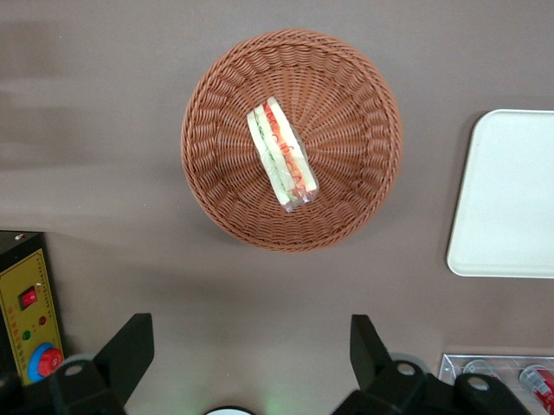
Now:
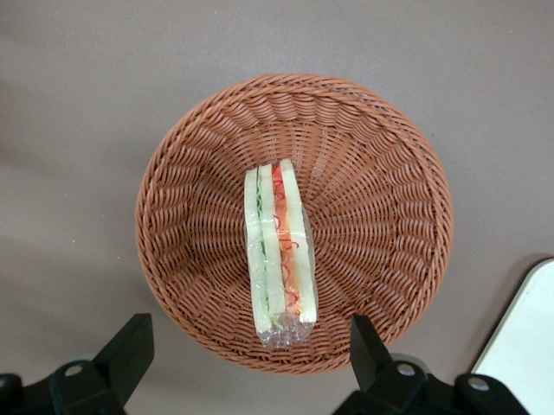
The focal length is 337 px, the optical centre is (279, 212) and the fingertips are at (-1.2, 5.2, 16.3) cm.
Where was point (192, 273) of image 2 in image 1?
[232, 200]
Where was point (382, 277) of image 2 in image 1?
[364, 163]
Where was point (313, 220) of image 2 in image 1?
[303, 135]
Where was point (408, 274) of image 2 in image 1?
[380, 153]
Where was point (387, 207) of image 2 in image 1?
[352, 110]
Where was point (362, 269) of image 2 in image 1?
[348, 161]
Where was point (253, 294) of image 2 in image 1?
[273, 186]
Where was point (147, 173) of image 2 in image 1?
[183, 134]
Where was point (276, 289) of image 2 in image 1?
[286, 176]
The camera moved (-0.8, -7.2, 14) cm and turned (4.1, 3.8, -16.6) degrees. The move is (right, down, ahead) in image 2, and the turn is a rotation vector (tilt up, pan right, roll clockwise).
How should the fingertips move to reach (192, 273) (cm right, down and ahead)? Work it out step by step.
Match in image 1: (232, 200)
Lens distortion: small
With the camera's turn undone = (232, 200) rotated by (-4.1, -3.8, 16.6) degrees = (211, 207)
Parallax in y = 207 - 273 = -66 px
Pixels from centre = 207 - 212 = -5 px
Depth = (focal length * move down - pixels from centre * move ahead) / parallax = (337 * (-7.2) - (-5) * 14) / (-66) = (-2426.4 - (-70)) / (-66) = -2356.4 / (-66) = 35.7 cm
Right of the camera = (x - centre x) * depth / focal length = (192 - 279) * 35.7 / 337 = -9.2 cm
Down from the camera = (y - centre y) * depth / focal length = (273 - 212) * 35.7 / 337 = 6.5 cm
From the fingertips = (right, down, depth) - fingertips = (-9.2, 6.5, 35.7) - (-1.2, 5.2, 16.3) = (-8.0, 1.3, 19.4) cm
Between the fingers? no
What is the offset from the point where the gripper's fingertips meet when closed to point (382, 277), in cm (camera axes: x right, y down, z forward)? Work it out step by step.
Match in image 1: (364, 163)
Lens distortion: small
With the camera's turn undone = (364, 163) rotated by (-4.1, -3.8, 16.6) degrees = (347, 210)
Parallax in y = 210 - 277 = -67 px
Pixels from centre = 210 - 212 = -2 px
Depth = (focal length * move down - pixels from centre * move ahead) / parallax = (337 * (-7.2) - (-2) * 14) / (-67) = (-2426.4 - (-28)) / (-67) = -2398.4 / (-67) = 35.8 cm
Right of the camera = (x - centre x) * depth / focal length = (382 - 279) * 35.8 / 337 = 10.9 cm
Down from the camera = (y - centre y) * depth / focal length = (277 - 212) * 35.8 / 337 = 6.9 cm
From the fingertips = (right, down, depth) - fingertips = (10.9, 6.9, 35.8) - (-1.2, 5.2, 16.3) = (12.1, 1.7, 19.5) cm
Between the fingers? no
